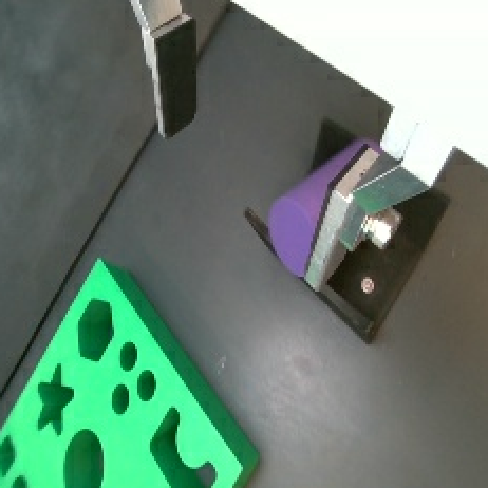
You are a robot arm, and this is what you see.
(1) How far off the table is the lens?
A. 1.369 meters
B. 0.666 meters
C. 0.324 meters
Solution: C. 0.324 meters
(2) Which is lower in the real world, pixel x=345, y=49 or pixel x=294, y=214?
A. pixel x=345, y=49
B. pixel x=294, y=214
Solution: B. pixel x=294, y=214
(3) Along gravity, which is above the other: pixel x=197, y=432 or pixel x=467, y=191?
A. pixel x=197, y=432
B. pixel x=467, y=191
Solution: A. pixel x=197, y=432
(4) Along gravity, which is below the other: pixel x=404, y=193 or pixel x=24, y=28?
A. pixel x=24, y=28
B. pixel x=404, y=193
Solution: A. pixel x=24, y=28
